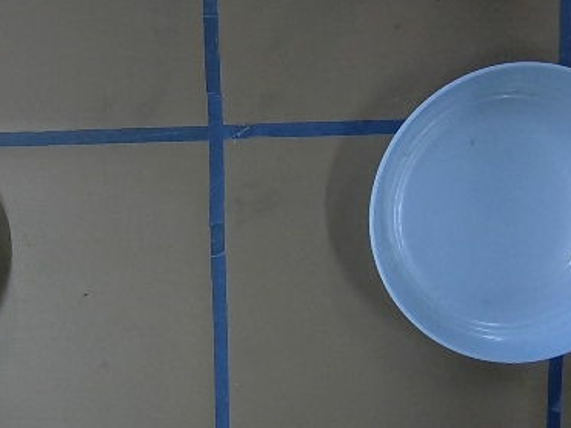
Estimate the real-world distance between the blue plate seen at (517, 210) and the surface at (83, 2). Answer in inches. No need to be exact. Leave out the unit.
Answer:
13
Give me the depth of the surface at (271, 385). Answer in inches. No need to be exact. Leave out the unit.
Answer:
20
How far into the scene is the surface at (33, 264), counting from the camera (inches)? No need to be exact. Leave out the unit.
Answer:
19
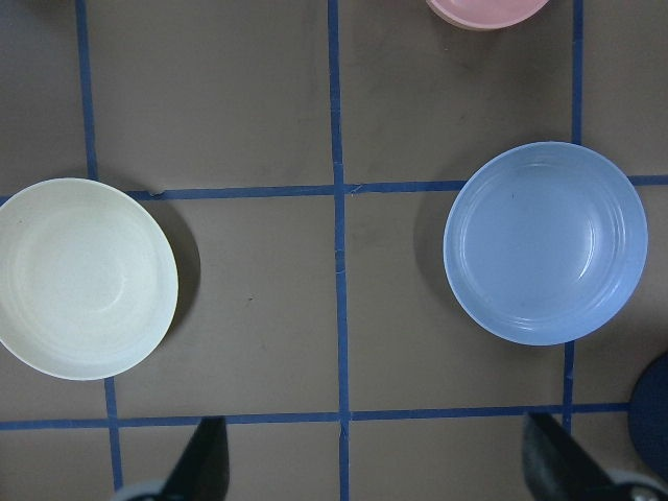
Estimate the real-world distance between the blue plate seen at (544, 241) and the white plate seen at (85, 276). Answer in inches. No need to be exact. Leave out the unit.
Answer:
18
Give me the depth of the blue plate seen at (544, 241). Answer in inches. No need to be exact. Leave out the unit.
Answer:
19
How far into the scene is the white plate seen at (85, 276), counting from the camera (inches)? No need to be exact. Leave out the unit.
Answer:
19
